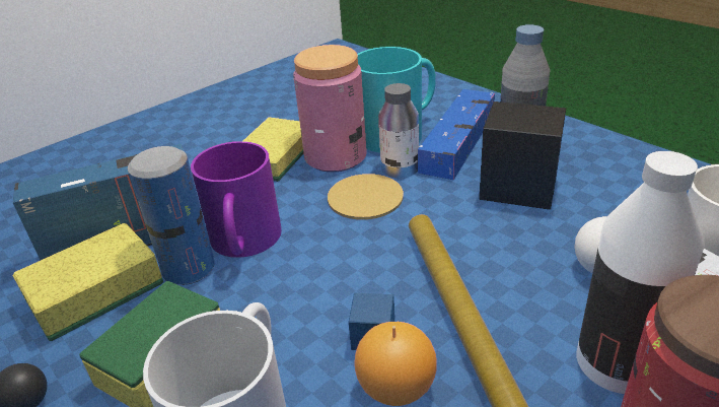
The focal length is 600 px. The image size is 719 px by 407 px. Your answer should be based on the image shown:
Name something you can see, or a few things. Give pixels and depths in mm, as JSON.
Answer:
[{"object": "coaster", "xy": [365, 196], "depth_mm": 708}, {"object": "mug", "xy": [216, 374], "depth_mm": 477}, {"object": "jar", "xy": [331, 107], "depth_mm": 705}]

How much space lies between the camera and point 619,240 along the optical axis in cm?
40.9

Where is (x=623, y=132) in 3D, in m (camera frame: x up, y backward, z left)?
(0.237, -2.008, -0.879)

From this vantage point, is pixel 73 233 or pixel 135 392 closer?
pixel 135 392

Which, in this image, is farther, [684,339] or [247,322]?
[247,322]

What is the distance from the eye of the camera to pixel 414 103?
767 millimetres

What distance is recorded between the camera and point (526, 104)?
70.9cm

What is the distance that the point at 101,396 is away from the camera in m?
0.50

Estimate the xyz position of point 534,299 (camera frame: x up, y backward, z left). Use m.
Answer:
(-0.089, -0.559, -0.162)

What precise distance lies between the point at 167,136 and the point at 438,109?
0.40 metres

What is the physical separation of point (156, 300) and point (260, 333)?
5.67 inches

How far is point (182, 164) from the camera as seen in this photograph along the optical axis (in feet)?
1.78

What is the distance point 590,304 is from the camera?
1.503 ft

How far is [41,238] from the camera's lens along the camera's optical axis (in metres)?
0.61

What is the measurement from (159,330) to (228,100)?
0.53 m

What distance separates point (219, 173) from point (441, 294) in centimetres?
27.6

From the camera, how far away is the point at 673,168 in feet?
1.25
